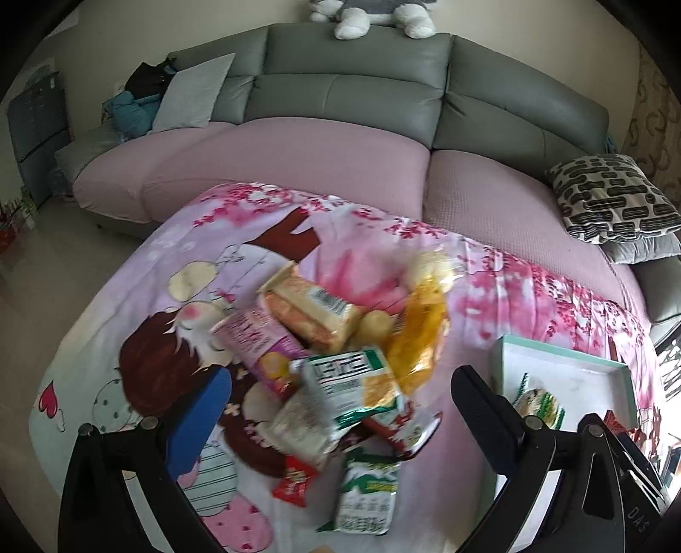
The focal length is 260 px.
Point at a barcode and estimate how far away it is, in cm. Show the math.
Pixel: (330, 302)
Endpoints: (313, 291), (344, 310)
Span in pixels = sqrt((344 - 313)^2 + (310 - 291)^2) = 36 px
Real span ≈ 3.6 cm
Distance from the camera = focal length * real span / span in pixels = 260 * 3.6 / 36 = 26.0 cm
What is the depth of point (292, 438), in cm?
17.8
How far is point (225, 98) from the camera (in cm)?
82.9
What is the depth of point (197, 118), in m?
0.805
